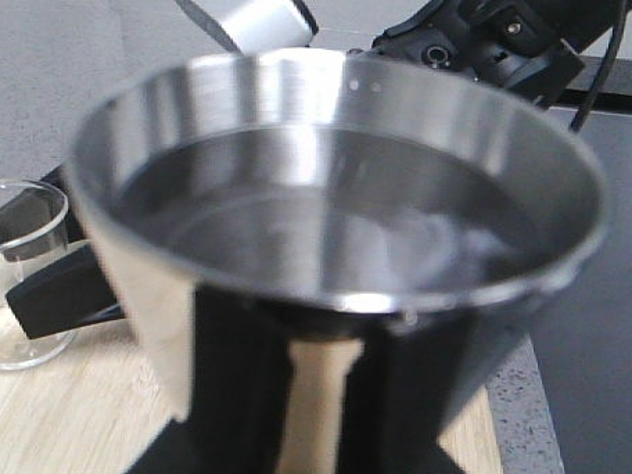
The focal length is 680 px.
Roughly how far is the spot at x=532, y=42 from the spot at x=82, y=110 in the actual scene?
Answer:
That's roughly 34.6 centimetres.
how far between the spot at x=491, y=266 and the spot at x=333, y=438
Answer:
I'd say 4.8 centimetres.
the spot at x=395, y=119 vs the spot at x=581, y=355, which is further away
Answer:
The spot at x=581, y=355, I'd say.
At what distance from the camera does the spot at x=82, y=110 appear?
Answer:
51.2 centimetres or so.
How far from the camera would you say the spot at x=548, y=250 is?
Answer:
About 9.7 centimetres from the camera.
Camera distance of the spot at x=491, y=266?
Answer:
That's 10.6 centimetres.
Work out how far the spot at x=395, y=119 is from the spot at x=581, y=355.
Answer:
About 89.7 centimetres apart.
